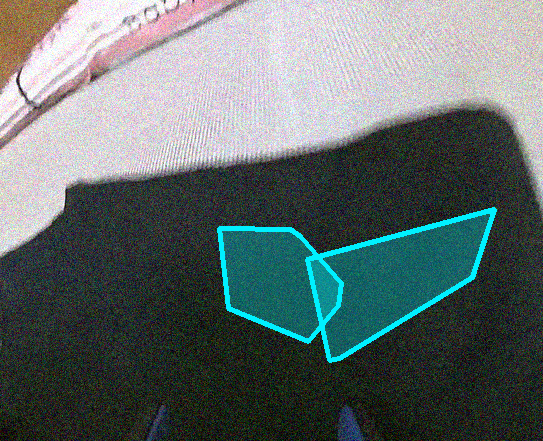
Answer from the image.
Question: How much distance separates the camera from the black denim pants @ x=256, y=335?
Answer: Around 164 millimeters.

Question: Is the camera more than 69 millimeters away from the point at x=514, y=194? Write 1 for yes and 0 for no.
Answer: 1

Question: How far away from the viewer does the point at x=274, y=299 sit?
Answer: Around 169 millimeters.

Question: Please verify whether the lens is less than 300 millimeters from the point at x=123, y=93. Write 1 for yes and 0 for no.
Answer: 0

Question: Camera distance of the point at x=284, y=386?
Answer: Around 147 millimeters.

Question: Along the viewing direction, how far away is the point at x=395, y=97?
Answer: Around 219 millimeters.

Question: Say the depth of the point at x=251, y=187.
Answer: Around 215 millimeters.

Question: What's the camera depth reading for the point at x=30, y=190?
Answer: Around 386 millimeters.

